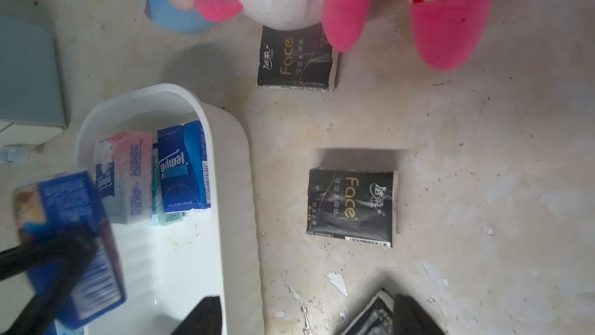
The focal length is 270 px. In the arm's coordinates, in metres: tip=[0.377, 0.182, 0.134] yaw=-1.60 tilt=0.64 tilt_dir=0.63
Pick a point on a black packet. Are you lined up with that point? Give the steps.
Black packet: pixel (352, 207)
Spot straight below the gripper: (356, 244)
Error right in the picture ≈ -0.003 m
Error up in the picture ≈ 0.023 m
Picture right, in the arm's axes = (cos(yaw), sin(yaw)) = (cos(-1.60), sin(-1.60)) = (-0.029, -1.000)
Picture up, in the arm's axes = (-sin(yaw), cos(yaw)) = (1.000, -0.029)
Move = error right × picture right + error up × picture up = -0.003 × (-0.029, -1.000) + 0.023 × (1.000, -0.029) = (0.023, 0.002) m
Target = tip + move = (0.377, 0.182) + (0.023, 0.002) = (0.400, 0.184) m
Distance to move = √(0.023² + 0.002²) = 0.023 m
Lined up (within 0.02 m)? 0.023 ≥ 0.02, so no
